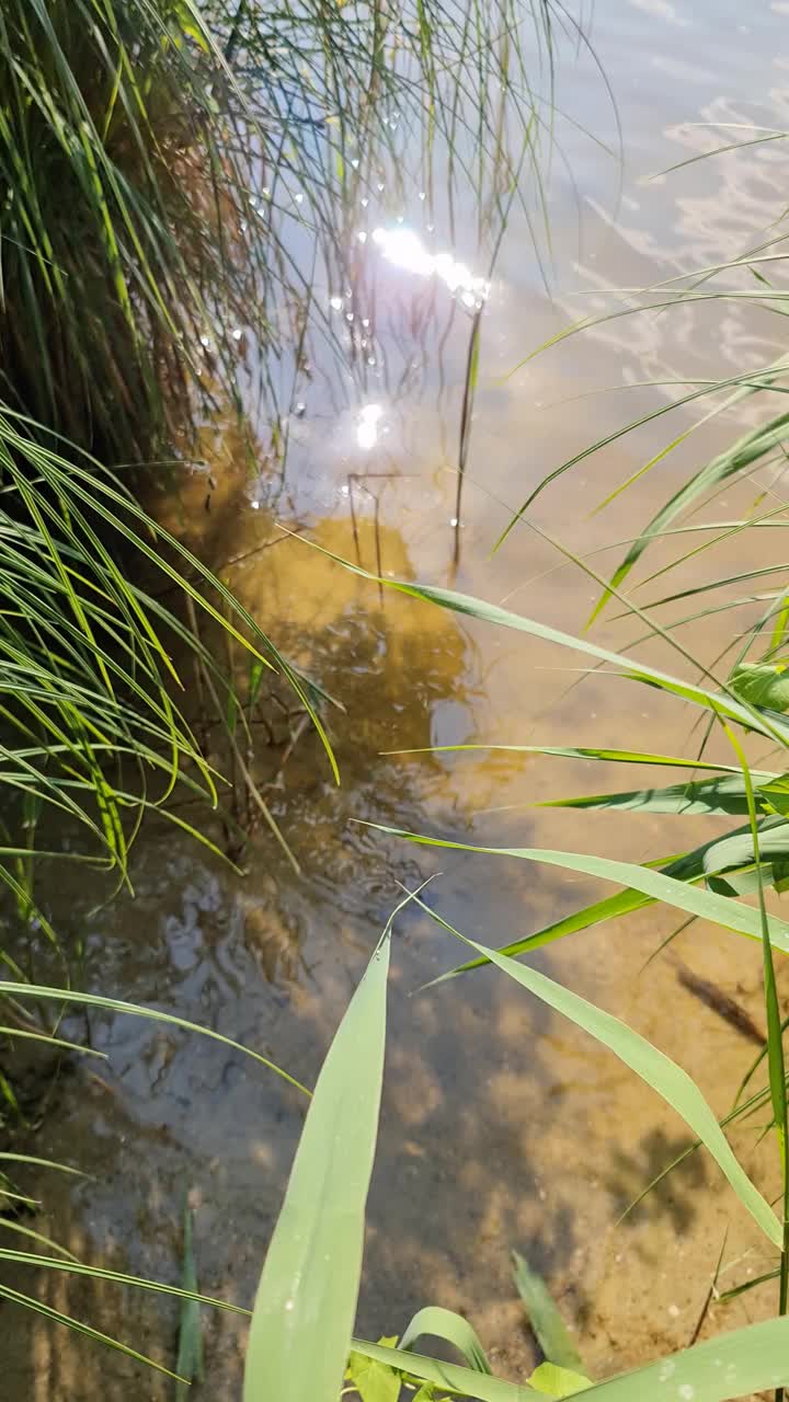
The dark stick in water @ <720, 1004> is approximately 22 mm in width.
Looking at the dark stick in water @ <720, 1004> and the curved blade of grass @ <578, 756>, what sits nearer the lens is the curved blade of grass.
